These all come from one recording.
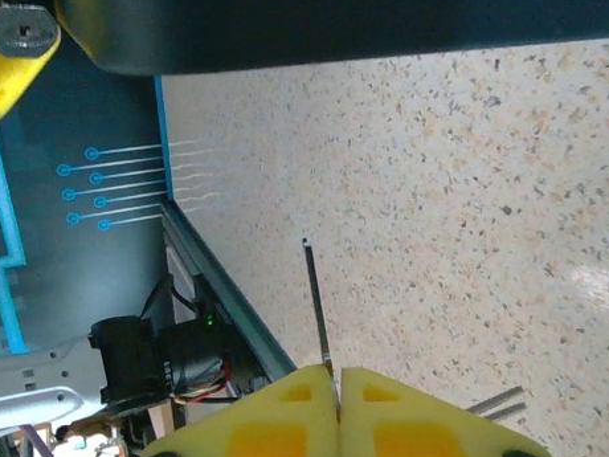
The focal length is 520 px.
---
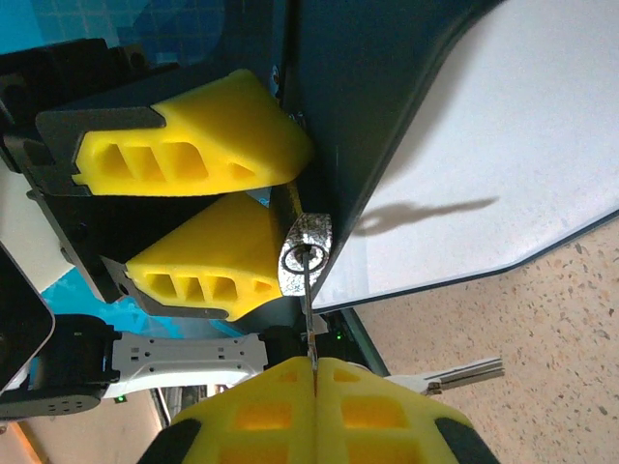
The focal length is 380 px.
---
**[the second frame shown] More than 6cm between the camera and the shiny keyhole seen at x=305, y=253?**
yes

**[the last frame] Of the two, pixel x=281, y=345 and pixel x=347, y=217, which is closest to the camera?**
pixel x=347, y=217

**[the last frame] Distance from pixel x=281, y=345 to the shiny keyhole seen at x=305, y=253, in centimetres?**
48.5cm

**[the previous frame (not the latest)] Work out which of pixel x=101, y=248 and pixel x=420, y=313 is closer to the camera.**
pixel x=420, y=313

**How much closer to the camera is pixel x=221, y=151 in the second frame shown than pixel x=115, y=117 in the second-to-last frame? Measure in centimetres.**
64.4cm

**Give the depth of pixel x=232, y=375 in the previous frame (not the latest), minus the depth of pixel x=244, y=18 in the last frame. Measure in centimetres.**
-10.7cm

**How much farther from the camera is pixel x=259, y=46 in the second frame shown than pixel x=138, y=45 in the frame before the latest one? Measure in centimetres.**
60.3cm

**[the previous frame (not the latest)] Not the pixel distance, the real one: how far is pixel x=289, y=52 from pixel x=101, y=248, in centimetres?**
79.6cm

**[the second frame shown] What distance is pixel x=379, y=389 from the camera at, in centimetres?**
7.3cm

